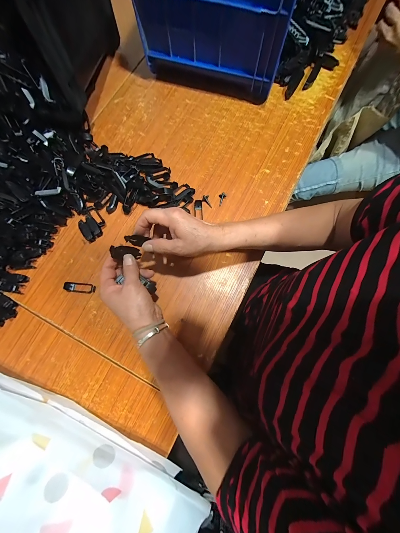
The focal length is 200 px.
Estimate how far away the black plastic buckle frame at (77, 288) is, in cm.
38.9
